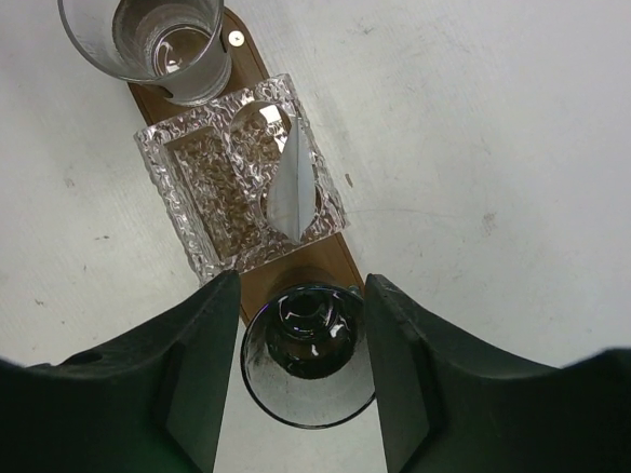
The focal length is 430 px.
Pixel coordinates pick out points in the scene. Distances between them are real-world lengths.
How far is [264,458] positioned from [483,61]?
397 millimetres

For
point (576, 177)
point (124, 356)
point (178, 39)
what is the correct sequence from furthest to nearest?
1. point (576, 177)
2. point (178, 39)
3. point (124, 356)

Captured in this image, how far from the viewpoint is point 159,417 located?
0.07m

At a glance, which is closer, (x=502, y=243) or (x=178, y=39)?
(x=178, y=39)

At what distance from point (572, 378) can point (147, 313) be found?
0.36m

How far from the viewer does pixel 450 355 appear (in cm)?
7.7

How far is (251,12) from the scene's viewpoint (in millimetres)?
342

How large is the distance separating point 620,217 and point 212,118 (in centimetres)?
36.5

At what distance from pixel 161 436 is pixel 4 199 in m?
0.36

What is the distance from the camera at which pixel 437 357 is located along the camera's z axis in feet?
0.25

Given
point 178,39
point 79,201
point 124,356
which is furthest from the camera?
point 79,201

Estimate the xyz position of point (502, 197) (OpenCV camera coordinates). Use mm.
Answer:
(164, -35, 373)

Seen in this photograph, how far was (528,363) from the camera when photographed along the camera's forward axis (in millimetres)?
77

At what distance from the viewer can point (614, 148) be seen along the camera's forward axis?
375 millimetres

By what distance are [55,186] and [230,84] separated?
0.554 feet

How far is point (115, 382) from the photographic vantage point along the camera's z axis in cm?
5.5

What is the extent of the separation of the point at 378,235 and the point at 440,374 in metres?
0.30

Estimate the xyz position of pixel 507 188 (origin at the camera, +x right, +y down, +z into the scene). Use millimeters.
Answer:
(168, -42, 372)

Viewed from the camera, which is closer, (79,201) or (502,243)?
(79,201)

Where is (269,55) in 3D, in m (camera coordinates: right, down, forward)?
(-0.038, -0.149, 0.346)

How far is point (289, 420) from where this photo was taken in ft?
0.78

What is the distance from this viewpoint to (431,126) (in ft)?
1.19

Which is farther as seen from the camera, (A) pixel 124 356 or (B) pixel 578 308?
(B) pixel 578 308
